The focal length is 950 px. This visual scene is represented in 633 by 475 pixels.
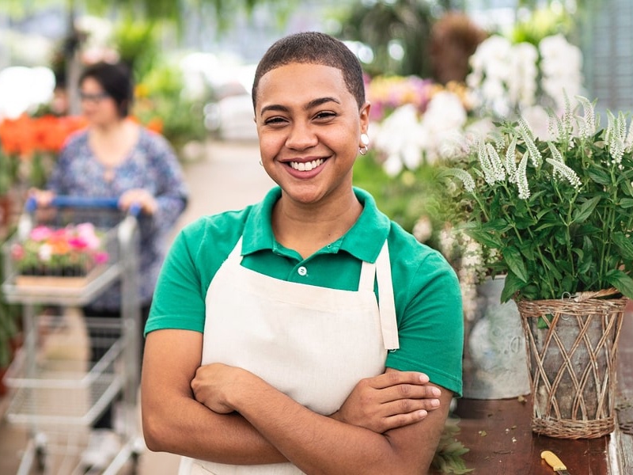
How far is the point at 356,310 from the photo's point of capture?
1482 mm

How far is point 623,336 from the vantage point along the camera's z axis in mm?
2032

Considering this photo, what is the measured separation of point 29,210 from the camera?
12.2 ft

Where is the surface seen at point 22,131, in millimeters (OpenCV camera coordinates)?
(-1472, -533, 4728)

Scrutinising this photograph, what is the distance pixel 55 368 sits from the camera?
5.02m

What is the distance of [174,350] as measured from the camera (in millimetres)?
1532

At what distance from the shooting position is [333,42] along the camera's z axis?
1.51 m

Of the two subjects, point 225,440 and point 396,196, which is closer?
point 225,440

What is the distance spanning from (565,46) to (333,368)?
2037 mm

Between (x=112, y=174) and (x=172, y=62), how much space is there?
8.78 meters

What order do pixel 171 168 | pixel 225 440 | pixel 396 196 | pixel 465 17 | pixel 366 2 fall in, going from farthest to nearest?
1. pixel 366 2
2. pixel 465 17
3. pixel 171 168
4. pixel 396 196
5. pixel 225 440

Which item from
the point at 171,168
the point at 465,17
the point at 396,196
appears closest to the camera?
the point at 396,196

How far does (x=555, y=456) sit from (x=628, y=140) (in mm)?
499

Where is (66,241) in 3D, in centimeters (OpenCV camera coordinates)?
(-91, 2, 345)

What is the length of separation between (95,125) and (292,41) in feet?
8.82

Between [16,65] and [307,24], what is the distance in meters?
5.90

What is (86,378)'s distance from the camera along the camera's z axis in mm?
3422

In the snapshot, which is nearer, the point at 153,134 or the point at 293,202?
the point at 293,202

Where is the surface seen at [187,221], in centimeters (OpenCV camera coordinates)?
(-106, -13, 783)

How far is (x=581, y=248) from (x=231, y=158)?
389 inches

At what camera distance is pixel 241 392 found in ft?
4.71

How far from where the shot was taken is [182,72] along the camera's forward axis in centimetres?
1184

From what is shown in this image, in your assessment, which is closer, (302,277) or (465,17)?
(302,277)
